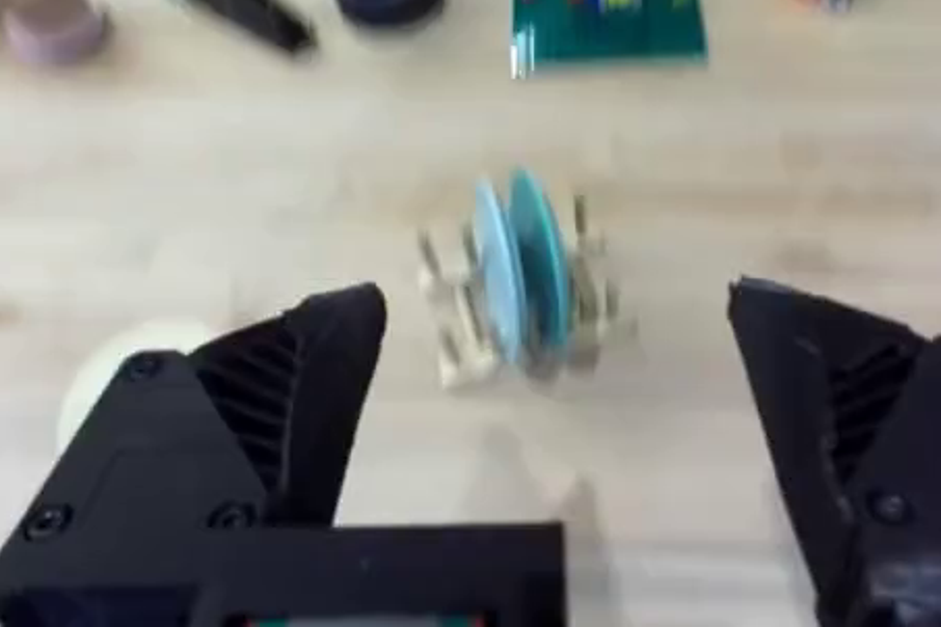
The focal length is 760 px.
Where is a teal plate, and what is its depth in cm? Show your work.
Position in the image: (534, 225)
Edge pixels: (523, 171), (560, 346)
Size in pixels = √((560 - 523)² + (346 - 171)²) = 179 px
True size ≈ 10.1 cm
Distance = focal length · true size / size in pixels = 760 · 10.1 / 179 = 42.9 cm
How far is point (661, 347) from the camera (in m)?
0.492
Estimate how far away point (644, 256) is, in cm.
52.7
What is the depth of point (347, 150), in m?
0.589
